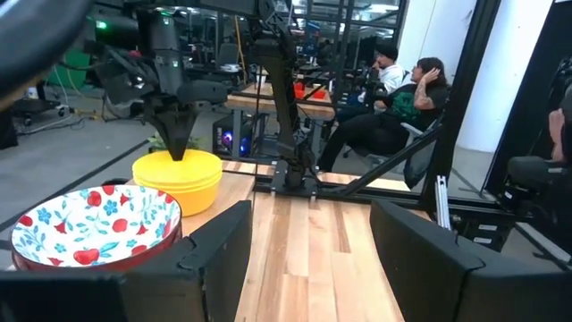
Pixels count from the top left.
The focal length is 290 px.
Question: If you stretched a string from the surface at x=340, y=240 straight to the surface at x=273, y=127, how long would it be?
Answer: Roughly 2.69 m

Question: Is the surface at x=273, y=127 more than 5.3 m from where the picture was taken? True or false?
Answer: False

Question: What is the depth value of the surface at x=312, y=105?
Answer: Roughly 2.09 m

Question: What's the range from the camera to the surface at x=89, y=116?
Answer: Roughly 3.75 m

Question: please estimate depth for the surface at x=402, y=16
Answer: Roughly 3.81 m

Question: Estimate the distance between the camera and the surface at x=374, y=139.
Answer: Roughly 2.34 m

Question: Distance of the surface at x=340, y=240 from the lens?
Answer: Roughly 0.63 m

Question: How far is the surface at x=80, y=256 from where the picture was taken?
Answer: Roughly 0.26 m

